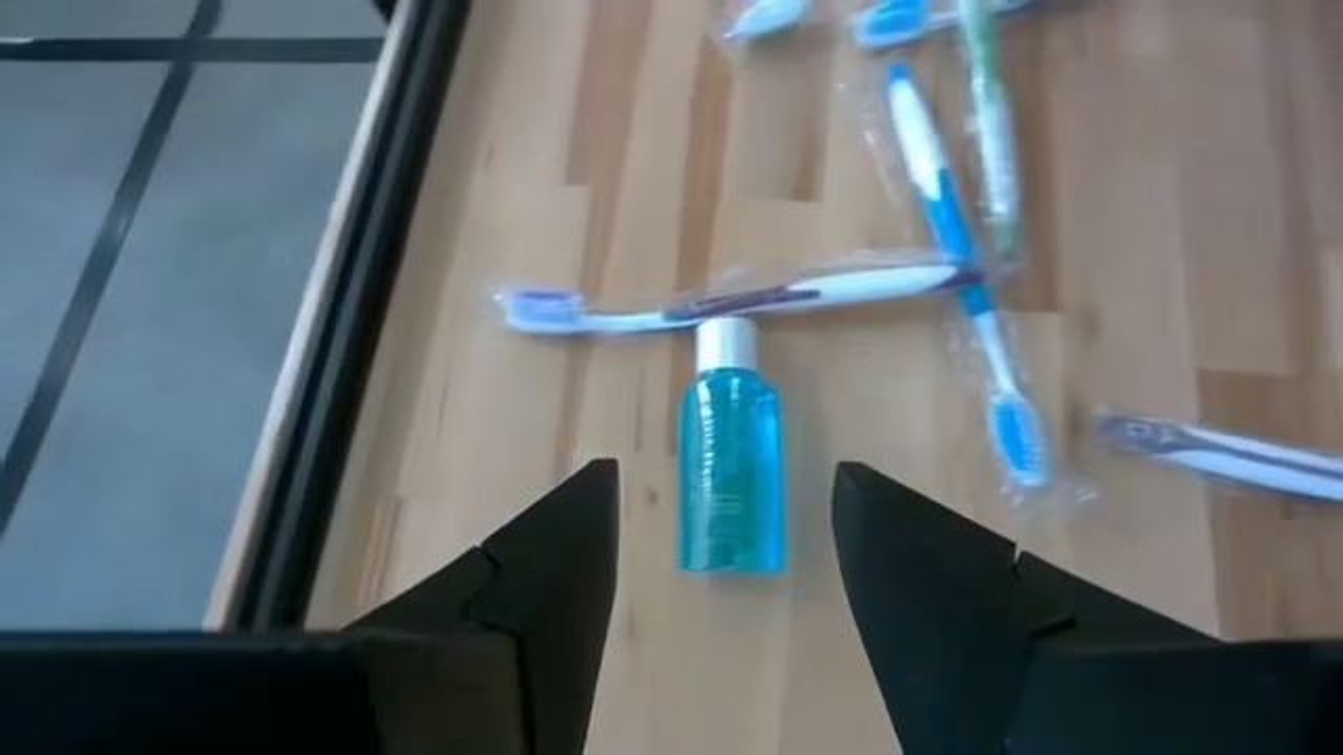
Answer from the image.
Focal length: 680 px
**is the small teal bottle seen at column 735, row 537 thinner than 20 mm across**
No.

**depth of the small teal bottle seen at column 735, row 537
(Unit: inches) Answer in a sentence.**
From the viewpoint of this photo, the small teal bottle seen at column 735, row 537 is 8.9 in away.

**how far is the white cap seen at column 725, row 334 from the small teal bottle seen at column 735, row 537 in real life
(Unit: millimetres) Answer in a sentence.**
As the crow flies, the small teal bottle seen at column 735, row 537 to the white cap seen at column 725, row 334 is 74 mm.

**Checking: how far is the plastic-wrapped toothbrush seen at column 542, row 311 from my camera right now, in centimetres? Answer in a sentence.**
The plastic-wrapped toothbrush seen at column 542, row 311 appears at a camera distance of 27.4 cm.

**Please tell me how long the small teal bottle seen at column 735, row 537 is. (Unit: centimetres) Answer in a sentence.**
Measured end to end, the small teal bottle seen at column 735, row 537 is approximately 9.1 cm.

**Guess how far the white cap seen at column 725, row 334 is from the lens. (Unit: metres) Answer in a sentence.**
The z-distance from the camera to the white cap seen at column 725, row 334 is 0.253 m.

